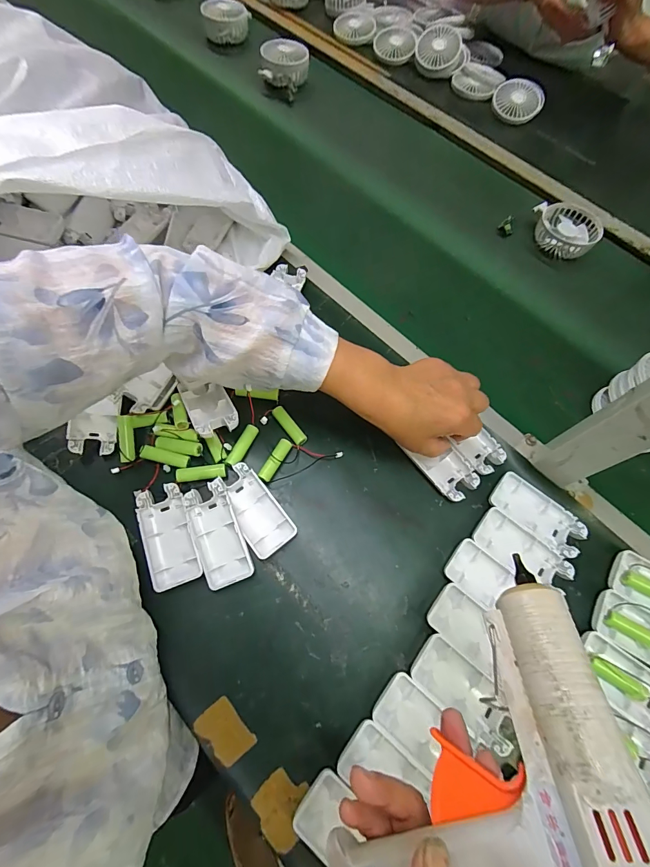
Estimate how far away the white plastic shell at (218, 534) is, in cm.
35.7
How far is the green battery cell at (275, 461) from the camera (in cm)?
39.2
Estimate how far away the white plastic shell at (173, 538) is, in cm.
36.3
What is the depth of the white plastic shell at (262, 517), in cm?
37.6
